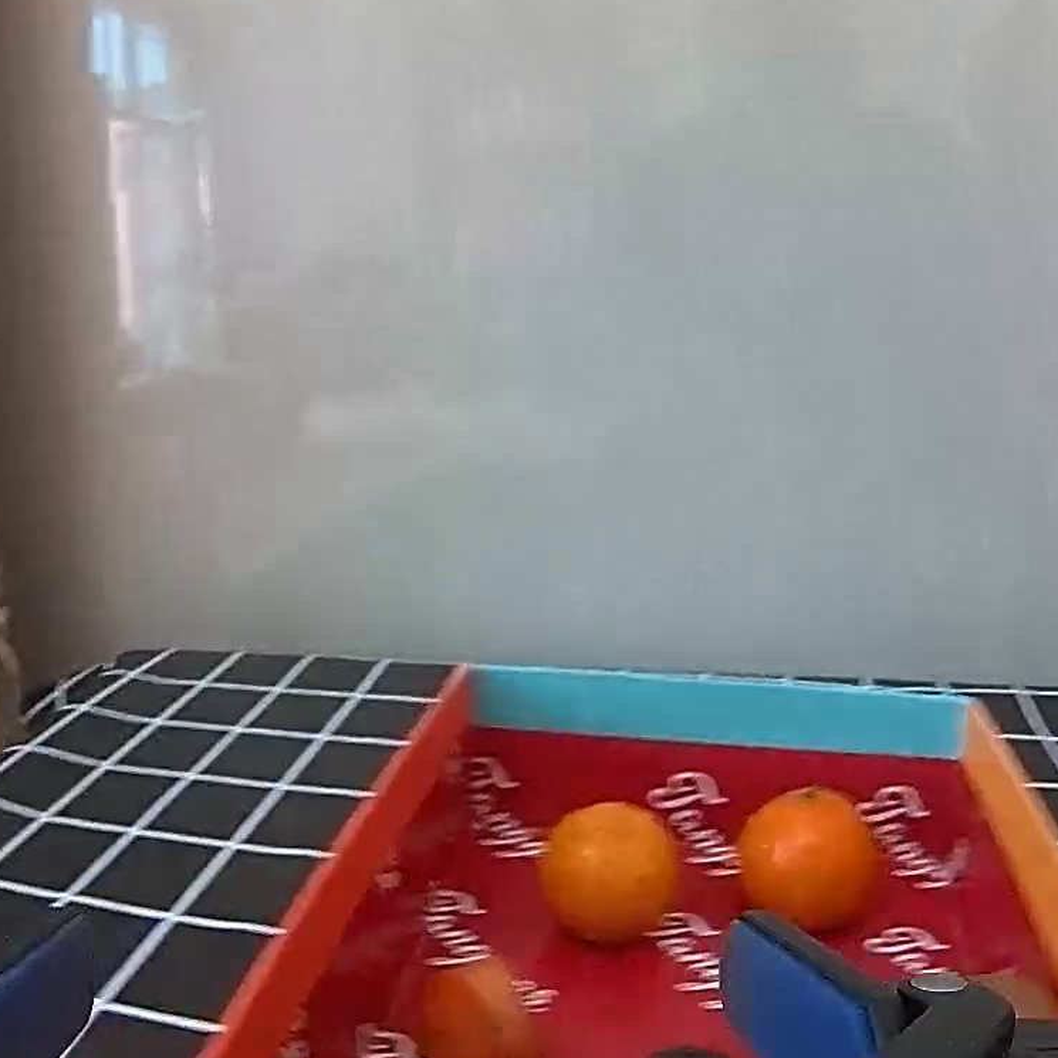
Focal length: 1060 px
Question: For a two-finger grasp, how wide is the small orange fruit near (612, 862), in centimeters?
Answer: Looks like 3.8 cm.

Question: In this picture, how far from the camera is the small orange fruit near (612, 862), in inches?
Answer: About 11.0 in.

